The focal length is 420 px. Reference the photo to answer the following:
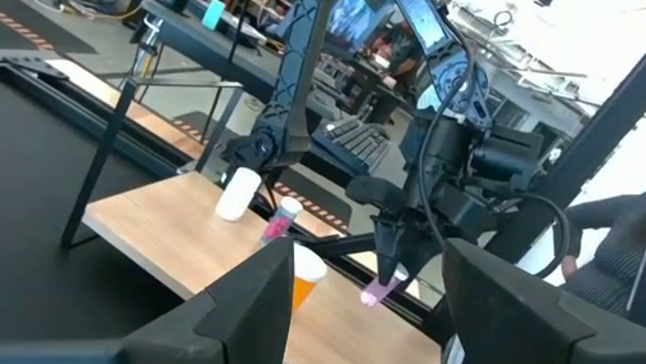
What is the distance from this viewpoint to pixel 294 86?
55.6 cm

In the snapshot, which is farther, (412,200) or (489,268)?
(412,200)

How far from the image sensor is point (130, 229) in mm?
399

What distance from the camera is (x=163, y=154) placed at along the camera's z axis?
64.3 centimetres

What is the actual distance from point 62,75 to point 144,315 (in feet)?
1.52

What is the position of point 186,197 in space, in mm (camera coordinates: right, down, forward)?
(-163, 19, 502)

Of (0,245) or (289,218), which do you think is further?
(289,218)

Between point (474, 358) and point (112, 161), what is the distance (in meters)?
0.57

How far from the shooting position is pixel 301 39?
0.55 metres

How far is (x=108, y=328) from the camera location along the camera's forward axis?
0.35m

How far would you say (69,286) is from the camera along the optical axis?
36.4 cm

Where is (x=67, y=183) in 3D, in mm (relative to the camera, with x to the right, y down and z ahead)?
(-290, 1, 475)

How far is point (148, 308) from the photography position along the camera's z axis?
390mm

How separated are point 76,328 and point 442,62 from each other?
0.44 meters

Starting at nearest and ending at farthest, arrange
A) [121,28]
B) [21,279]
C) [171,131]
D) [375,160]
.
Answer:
[21,279]
[171,131]
[375,160]
[121,28]

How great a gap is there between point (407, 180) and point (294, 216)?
13.9 centimetres

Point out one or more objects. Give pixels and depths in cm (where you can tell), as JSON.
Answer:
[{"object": "pink bottle", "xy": [280, 220], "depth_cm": 49.5}, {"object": "amber bottle", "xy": [302, 274]}, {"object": "white bottle", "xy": [236, 194], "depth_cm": 49.6}]

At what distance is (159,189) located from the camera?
0.49 metres
